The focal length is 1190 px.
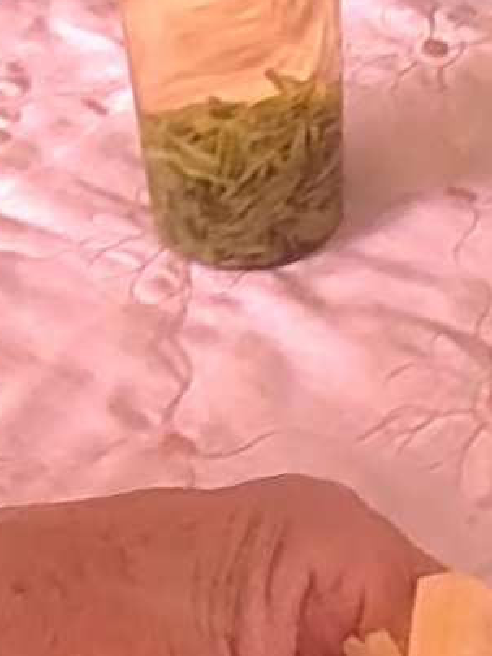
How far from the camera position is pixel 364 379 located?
36.1cm

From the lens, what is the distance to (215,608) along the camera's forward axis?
6.94 inches

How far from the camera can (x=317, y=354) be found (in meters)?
0.369

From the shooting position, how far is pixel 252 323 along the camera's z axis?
38.3 cm

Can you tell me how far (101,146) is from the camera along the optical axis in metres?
0.459

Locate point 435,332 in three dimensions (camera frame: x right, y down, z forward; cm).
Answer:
(6.0, 0.1, 37.3)

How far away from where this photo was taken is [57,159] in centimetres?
45.6

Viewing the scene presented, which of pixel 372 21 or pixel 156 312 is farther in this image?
pixel 372 21

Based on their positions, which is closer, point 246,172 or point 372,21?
point 246,172

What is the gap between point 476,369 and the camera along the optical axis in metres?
0.362

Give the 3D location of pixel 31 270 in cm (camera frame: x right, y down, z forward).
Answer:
(-7.4, -2.0, 41.3)

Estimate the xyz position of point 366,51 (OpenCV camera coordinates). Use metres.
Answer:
(0.050, -0.116, 0.493)

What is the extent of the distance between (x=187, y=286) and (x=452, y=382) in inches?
3.89

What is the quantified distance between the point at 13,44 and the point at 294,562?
39.4 centimetres

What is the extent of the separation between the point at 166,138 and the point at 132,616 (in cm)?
24.8

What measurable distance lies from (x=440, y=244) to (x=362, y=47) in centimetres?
13.0

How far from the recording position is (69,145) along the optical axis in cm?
46.2

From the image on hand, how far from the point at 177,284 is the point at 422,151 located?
109 mm

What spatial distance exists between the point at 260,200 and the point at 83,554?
22.4 cm

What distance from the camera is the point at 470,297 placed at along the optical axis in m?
0.384
